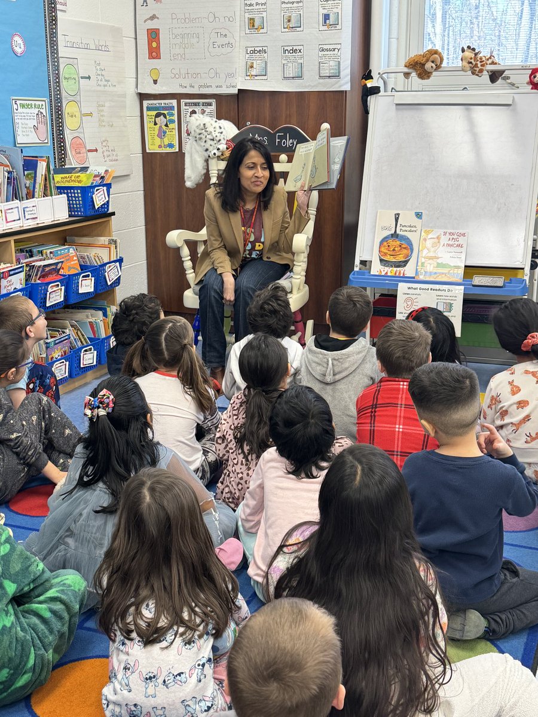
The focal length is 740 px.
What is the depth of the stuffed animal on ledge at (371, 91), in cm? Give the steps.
Edge pixels: (368, 69), (368, 114)
Actual span ≈ 21.9 cm
Span in the image = 114 − 69 = 45 px
Distance from the camera = focal length × actual span / span in the image = 740 × 21.9 / 45 = 360.1 cm
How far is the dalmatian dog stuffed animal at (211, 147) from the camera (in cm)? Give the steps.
Edge pixels: (194, 114), (194, 187)
Actual span ≈ 37.6 cm
Span in the image = 187 − 114 = 73 px
Distance from the camera = focal length × actual span / span in the image = 740 × 37.6 / 73 = 381.2 cm
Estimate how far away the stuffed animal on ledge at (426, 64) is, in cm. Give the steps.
Edge pixels: (413, 73), (439, 50)
Actual span ≈ 16.0 cm
Span in the image = √((439 − 413)² + (73 − 50)²) = 35 px
Distance from the camera = focal length × actual span / span in the image = 740 × 16.0 / 35 = 338.3 cm
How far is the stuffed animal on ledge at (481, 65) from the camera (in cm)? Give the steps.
Edge pixels: (461, 54), (504, 73)
Actual span ≈ 21.8 cm
Span in the image = √((504 − 461)² + (73 − 54)²) = 47 px
Distance from the camera = focal length × actual span / span in the image = 740 × 21.8 / 47 = 343.2 cm
